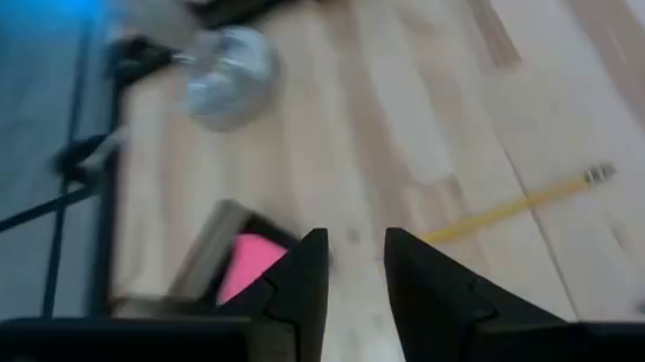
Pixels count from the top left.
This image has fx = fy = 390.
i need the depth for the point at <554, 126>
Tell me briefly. 31.4 cm or so.
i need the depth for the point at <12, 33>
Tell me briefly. 280.8 cm or so.
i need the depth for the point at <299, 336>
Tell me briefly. 5.9 cm or so.
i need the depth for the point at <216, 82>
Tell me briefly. 43.8 cm or so.
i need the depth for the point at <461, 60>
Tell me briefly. 37.0 cm or so.
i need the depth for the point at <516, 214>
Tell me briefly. 30.3 cm or so.
